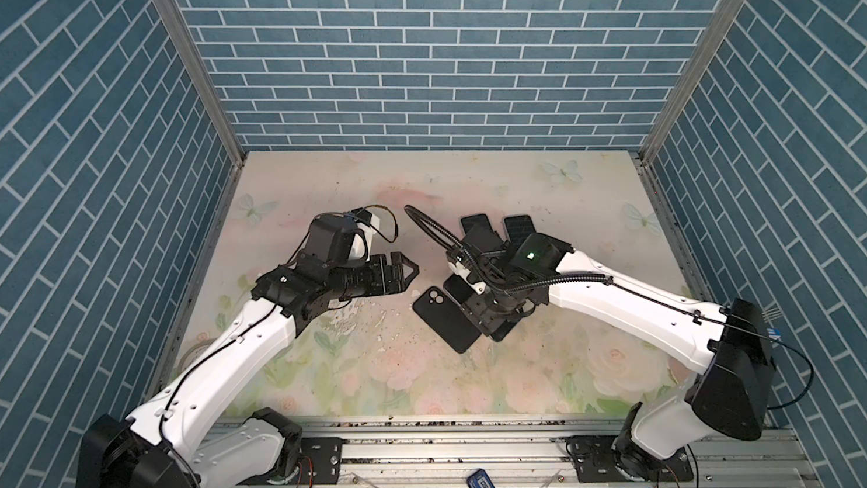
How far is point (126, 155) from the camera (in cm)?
80.7
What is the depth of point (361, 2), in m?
0.93
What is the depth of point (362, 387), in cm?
83.7
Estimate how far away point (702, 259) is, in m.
1.04
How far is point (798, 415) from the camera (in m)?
0.77
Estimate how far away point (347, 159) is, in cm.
123.3
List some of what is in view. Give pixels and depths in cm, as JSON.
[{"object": "black phone case", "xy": [447, 319], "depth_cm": 92.6}]
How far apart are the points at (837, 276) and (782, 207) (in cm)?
15.3
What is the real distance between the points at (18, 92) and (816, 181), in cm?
124.0
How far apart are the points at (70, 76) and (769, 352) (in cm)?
101.8
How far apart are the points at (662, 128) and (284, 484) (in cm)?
120.7
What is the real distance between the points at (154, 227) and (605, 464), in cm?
97.1
